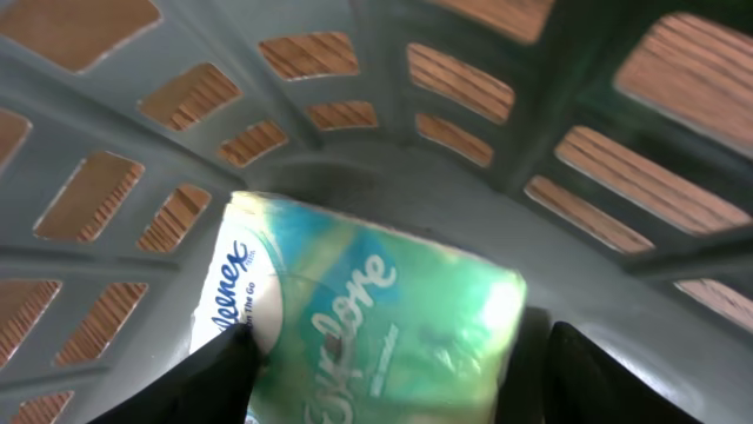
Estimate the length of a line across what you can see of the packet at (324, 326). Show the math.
True size ≈ 7.3 cm
Edge pixels: (202, 290), (500, 379)
Size in pixels = √((500 - 202)² + (379 - 290)²) = 311 px
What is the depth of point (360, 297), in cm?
8.2
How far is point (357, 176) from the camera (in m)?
0.110
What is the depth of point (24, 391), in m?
0.093
